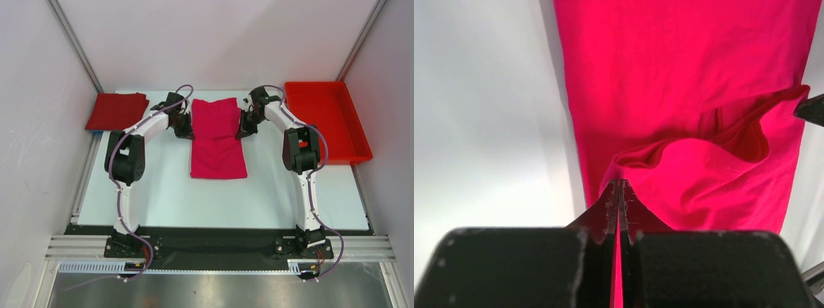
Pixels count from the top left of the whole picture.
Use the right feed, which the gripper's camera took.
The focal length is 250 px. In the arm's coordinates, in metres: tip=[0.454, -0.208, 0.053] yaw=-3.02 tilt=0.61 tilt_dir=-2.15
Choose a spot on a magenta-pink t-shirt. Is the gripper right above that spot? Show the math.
Magenta-pink t-shirt: pixel (683, 77)
Where the gripper would land: (601, 166)
Offset right in the picture ~ 0.063 m
Offset up in the picture ~ 0.055 m
Picture right, in the arm's axes = (cos(yaw), sin(yaw)) = (cos(-3.02), sin(-3.02)) = (-0.993, -0.121)
Picture up, in the arm's axes = (-sin(yaw), cos(yaw)) = (0.121, -0.993)
Move = offset right * picture right + offset up * picture up = 0.063 * (-0.993, -0.121) + 0.055 * (0.121, -0.993) = (-0.056, -0.062) m
Target = tip + move = (0.454, -0.208) + (-0.056, -0.062) = (0.398, -0.270) m
Length of the move = sqrt((-0.056)**2 + (-0.062)**2) = 0.084 m
Lined up (within 0.02 m)? 0.084 >= 0.02, so no
